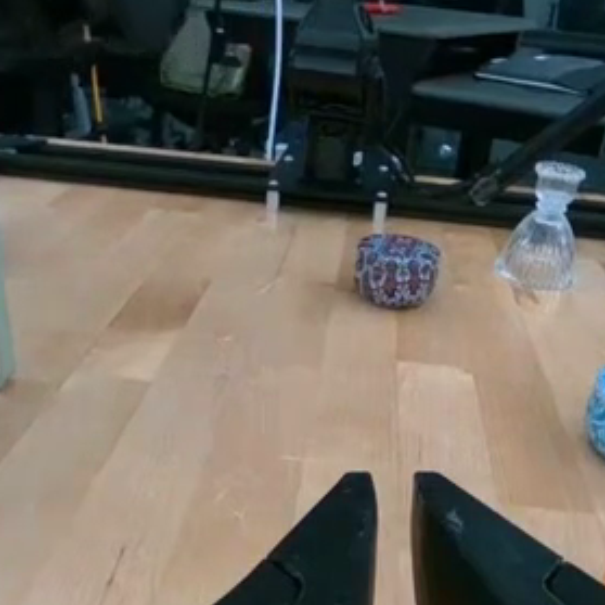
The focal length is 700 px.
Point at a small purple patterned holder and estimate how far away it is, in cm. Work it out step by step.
Location: (395, 261)
Endpoints: (356, 271), (439, 271)
Size in pixels = 439 - 356 = 83 px
Physical size ≈ 6.0 cm
Depth = focal length · physical size / size in pixels = 700 · 6.0 / 83 = 50.6 cm
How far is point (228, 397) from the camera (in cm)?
40.5
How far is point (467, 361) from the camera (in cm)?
46.7
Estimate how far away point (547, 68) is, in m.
1.322
